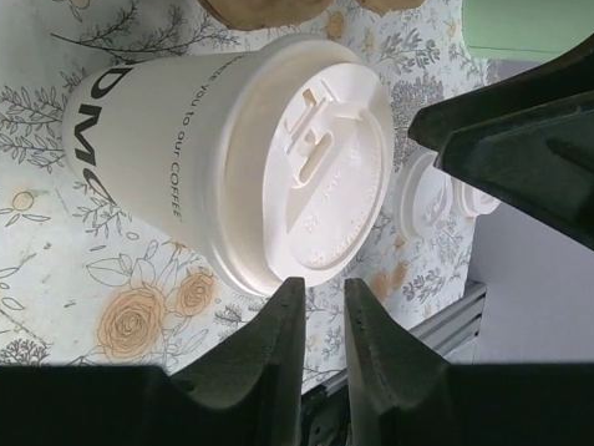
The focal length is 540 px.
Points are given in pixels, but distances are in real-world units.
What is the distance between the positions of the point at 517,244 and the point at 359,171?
23.31 inches

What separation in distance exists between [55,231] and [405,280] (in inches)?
14.57

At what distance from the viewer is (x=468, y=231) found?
0.650 meters

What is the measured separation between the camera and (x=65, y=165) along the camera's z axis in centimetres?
23.9

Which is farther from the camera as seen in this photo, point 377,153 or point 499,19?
point 499,19

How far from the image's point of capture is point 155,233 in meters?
0.284

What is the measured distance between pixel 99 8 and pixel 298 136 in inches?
5.05

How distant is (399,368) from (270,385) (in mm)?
21

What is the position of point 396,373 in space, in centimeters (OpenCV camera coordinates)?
(1.5, 2.2, 7.8)

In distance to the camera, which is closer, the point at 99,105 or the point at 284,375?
the point at 284,375

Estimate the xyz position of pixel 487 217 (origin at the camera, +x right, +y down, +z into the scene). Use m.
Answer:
(0.268, -0.008, 0.733)

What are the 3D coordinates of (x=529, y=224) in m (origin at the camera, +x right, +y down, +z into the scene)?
(0.315, 0.003, 0.701)

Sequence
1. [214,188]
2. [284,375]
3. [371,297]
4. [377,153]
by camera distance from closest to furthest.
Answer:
[284,375] < [371,297] < [214,188] < [377,153]

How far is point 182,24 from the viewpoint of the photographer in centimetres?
26.7

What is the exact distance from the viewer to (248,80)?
15.8cm

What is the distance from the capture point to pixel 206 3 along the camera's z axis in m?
0.218

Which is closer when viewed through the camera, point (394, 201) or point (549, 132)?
point (549, 132)

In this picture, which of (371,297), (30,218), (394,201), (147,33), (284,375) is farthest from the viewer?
(394,201)

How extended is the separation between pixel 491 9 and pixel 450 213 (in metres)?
0.216

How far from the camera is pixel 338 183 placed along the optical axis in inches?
7.46

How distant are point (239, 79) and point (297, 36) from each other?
0.027m

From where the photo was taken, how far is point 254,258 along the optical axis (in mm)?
166

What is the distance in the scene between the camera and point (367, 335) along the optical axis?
0.097 m
